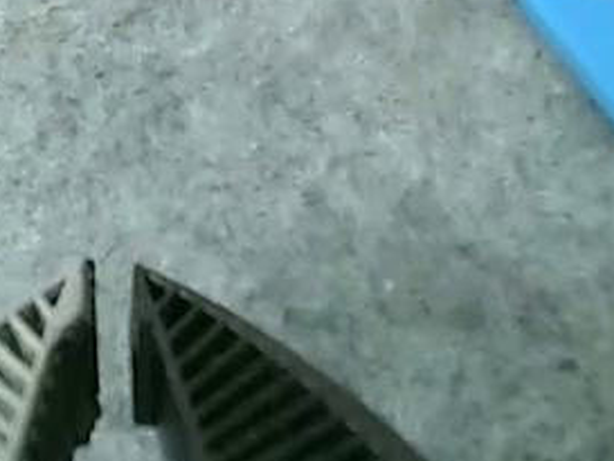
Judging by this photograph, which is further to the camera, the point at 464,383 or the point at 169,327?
the point at 464,383

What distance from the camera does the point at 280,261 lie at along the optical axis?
17.6cm

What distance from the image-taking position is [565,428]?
0.16m

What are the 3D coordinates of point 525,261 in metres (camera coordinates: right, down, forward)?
(0.035, 0.005, 0.169)

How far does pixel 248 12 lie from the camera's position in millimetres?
192

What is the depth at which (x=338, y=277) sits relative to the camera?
173 millimetres

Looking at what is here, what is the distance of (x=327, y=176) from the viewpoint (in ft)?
0.59

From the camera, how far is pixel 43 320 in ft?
0.38

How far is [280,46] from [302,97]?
0.01m

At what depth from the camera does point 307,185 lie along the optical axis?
17.9 centimetres

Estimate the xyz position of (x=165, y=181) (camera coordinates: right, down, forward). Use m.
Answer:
(-0.026, -0.009, 0.184)

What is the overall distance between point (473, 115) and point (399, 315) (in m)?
0.04

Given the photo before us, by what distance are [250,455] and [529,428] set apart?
7.4cm

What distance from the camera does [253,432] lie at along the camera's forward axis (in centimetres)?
10.1

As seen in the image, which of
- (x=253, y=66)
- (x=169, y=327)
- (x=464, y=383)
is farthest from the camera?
(x=253, y=66)

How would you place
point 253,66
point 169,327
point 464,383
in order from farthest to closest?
point 253,66, point 464,383, point 169,327

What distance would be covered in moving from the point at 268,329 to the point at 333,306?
0.01 metres

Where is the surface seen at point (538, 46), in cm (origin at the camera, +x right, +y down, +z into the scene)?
(4.0, -3.2, 17.9)

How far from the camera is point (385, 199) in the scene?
0.18m

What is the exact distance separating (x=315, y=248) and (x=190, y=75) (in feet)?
0.14

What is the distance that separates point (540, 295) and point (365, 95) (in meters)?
0.05
